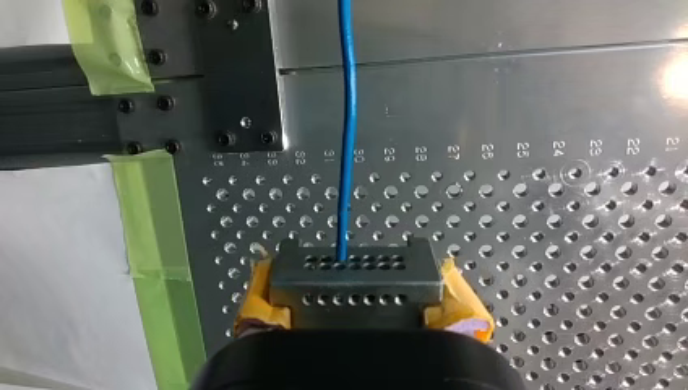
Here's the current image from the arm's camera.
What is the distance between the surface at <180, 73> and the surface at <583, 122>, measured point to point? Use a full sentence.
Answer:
The 3D distance between the surface at <180, 73> and the surface at <583, 122> comes to 0.253 m.
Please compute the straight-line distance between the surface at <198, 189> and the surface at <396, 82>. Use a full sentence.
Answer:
The segment joining the surface at <198, 189> and the surface at <396, 82> has a length of 0.158 m.
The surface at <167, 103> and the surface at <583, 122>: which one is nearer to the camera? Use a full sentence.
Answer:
Of the two, the surface at <167, 103> and the surface at <583, 122>, the one nearest the camera is the surface at <583, 122>.
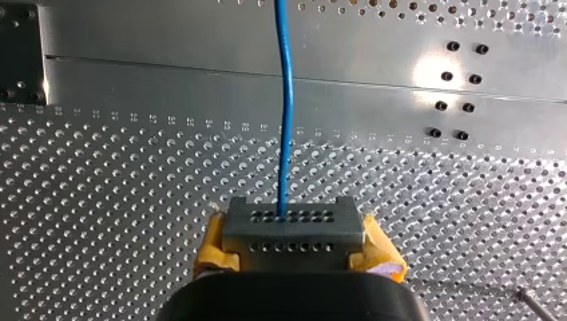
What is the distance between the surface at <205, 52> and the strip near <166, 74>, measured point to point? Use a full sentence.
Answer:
The 3D distance between the surface at <205, 52> and the strip near <166, 74> comes to 0.047 m.
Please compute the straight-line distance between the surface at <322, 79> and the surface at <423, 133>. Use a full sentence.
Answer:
The segment joining the surface at <322, 79> and the surface at <423, 133> has a length of 0.125 m.
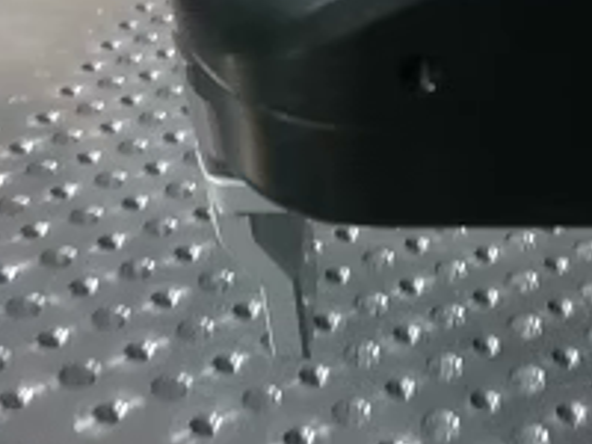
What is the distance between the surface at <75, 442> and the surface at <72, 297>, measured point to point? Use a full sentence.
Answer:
The 3D distance between the surface at <75, 442> and the surface at <72, 297> comes to 0.048 m.
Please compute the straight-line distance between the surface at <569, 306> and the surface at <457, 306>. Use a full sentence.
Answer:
The segment joining the surface at <569, 306> and the surface at <457, 306> has a length of 0.031 m.
